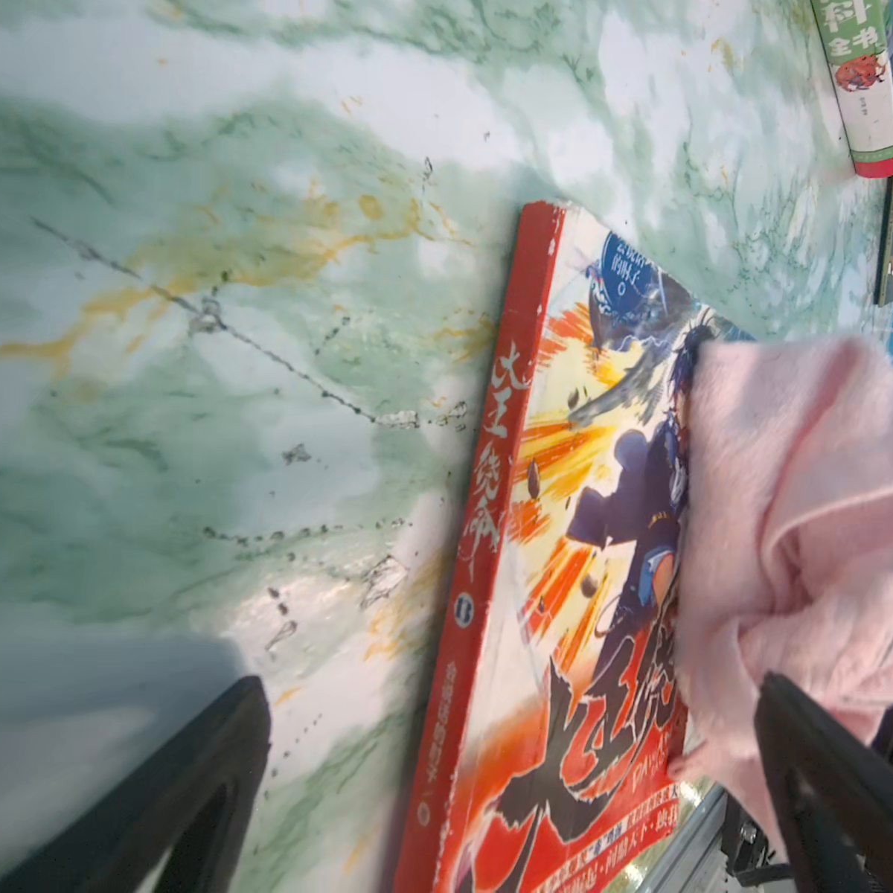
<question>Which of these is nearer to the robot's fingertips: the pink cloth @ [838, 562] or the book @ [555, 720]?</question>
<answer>the book</answer>
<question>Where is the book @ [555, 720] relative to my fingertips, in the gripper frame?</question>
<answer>right by 0.6 inches, then down by 2.0 inches, then forward by 1.2 inches</answer>
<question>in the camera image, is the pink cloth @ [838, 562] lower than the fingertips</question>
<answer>no</answer>
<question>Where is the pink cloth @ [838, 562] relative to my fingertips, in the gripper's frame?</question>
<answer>right by 4.2 inches, then down by 0.9 inches, then forward by 2.4 inches</answer>
